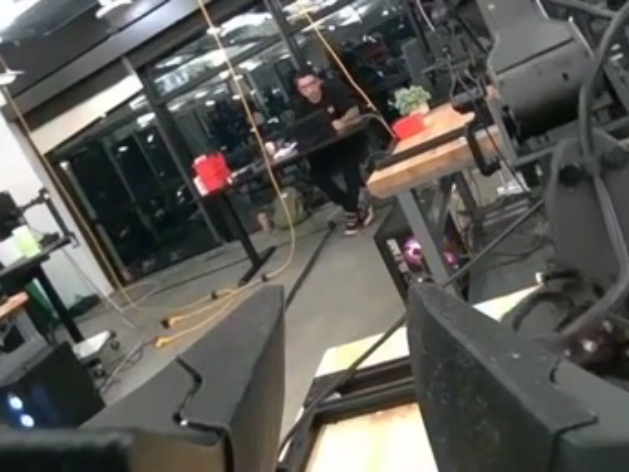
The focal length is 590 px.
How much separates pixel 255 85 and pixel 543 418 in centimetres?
508.9

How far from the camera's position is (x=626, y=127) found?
342mm

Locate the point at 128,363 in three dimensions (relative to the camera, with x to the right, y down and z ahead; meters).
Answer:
(-1.325, 0.903, 4.219)

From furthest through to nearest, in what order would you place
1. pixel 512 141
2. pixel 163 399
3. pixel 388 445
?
pixel 388 445
pixel 512 141
pixel 163 399

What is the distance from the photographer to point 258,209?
5432 mm

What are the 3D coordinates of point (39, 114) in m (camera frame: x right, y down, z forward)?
(-2.624, -1.159, 5.506)

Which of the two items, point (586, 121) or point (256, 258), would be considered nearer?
point (586, 121)

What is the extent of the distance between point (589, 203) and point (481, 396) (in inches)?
10.31

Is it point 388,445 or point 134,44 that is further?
point 134,44

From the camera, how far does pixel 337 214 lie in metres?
5.14

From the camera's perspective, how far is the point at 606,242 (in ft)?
1.00

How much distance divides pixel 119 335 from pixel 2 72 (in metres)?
2.67

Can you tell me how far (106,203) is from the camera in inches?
222.24

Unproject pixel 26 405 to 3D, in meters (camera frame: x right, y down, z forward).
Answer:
(-1.621, 0.950, 3.309)

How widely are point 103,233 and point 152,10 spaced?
2.17 metres

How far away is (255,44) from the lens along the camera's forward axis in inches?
191.59

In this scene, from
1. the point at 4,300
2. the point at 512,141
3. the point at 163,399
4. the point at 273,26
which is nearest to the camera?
the point at 163,399

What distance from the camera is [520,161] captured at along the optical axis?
0.37 metres

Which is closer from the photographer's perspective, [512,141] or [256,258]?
[512,141]

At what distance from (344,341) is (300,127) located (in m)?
2.15

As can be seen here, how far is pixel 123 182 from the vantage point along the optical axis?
555.5 centimetres

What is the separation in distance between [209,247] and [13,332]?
2.20m

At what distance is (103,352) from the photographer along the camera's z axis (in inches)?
179.99
